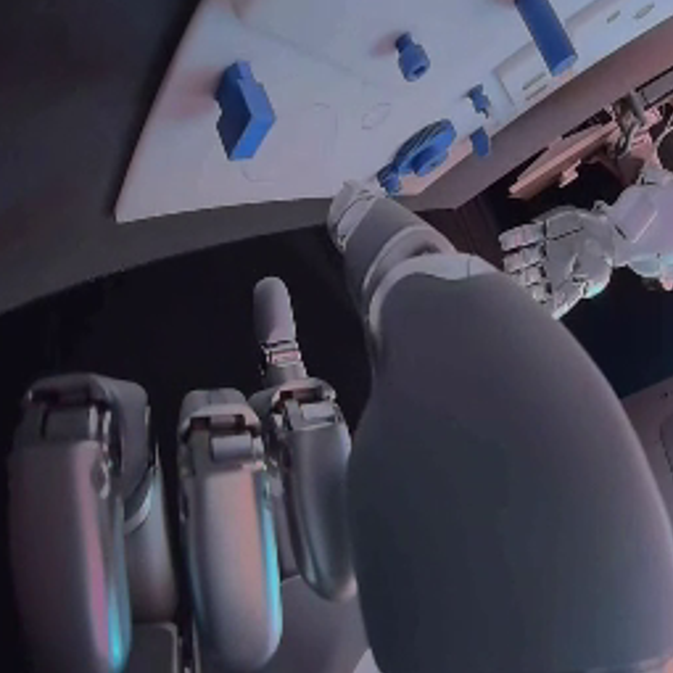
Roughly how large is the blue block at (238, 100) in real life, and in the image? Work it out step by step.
Real size ≈ 2.7 cm
Endpoints: (227, 71), (257, 151)
Size in pixels = √((257 - 227)² + (151 - 71)²) = 85 px
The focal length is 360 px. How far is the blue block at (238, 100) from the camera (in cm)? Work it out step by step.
Depth = focal length × real size / size in pixels = 360 × 2.7 / 85 = 11.4 cm
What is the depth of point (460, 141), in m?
0.358
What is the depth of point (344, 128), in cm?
20.6
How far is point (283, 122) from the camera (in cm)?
16.4
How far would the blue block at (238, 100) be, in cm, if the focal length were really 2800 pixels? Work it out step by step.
Depth = focal length × real size / size in pixels = 2800 × 2.7 / 85 = 88.9 cm
